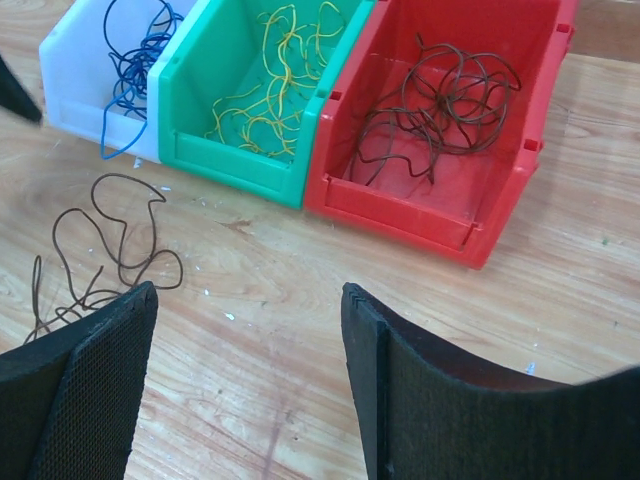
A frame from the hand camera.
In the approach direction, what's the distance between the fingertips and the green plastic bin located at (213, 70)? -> 9.5 inches
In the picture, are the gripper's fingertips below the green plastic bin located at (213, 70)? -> yes
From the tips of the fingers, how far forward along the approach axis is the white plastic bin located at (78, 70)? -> 10.5 inches
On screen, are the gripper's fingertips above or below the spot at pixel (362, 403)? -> above
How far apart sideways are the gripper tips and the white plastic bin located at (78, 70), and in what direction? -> 6.2 inches left
